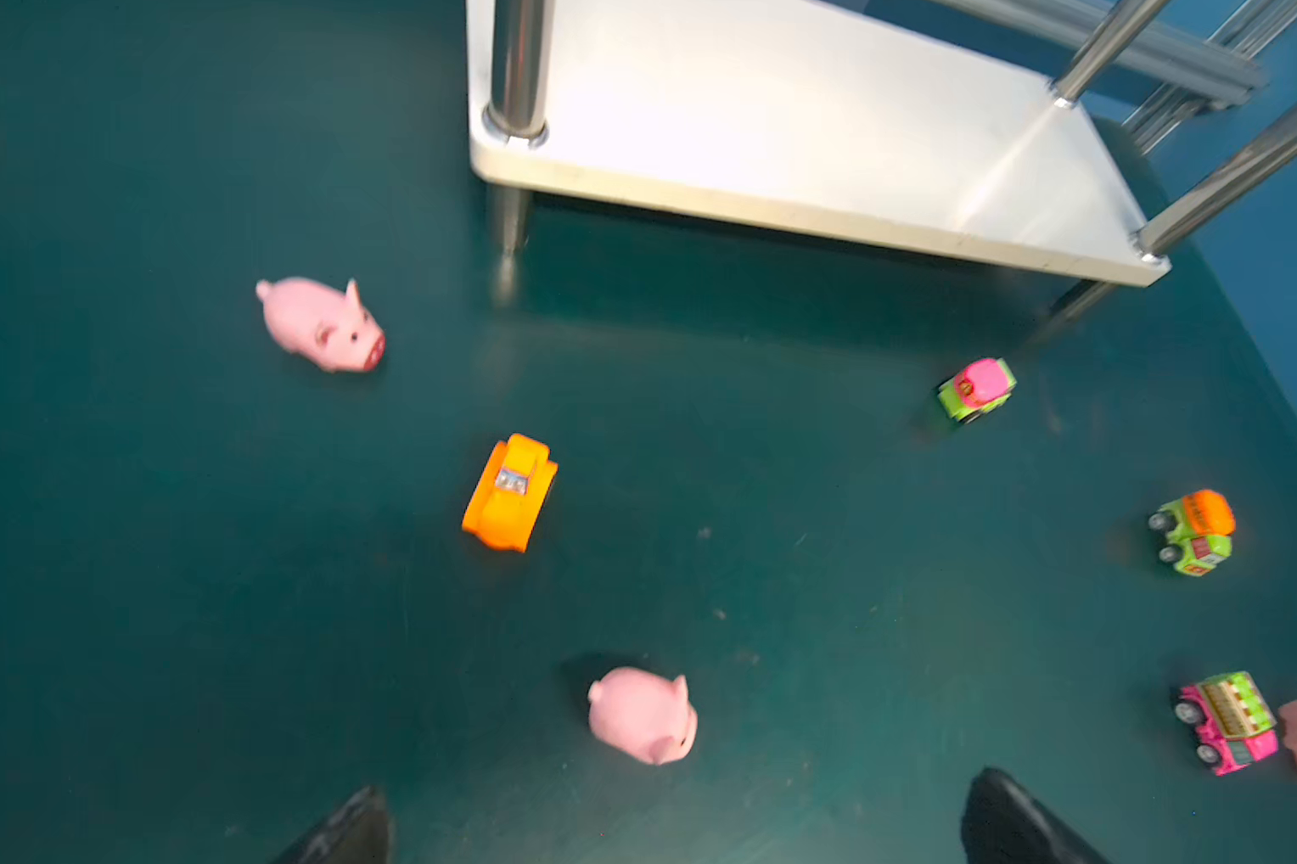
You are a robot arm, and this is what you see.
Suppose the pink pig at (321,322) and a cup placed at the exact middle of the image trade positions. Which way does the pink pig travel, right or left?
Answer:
Right.
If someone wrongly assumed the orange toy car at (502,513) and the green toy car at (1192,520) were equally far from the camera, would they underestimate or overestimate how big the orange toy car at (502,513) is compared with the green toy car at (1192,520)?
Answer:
Overestimate.
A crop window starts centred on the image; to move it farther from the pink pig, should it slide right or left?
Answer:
Right.
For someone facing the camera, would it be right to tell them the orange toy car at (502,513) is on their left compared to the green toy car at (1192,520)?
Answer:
No.
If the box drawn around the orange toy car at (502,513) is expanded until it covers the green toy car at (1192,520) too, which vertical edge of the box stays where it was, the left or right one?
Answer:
Left.
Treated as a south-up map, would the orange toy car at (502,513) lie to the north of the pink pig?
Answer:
Yes.
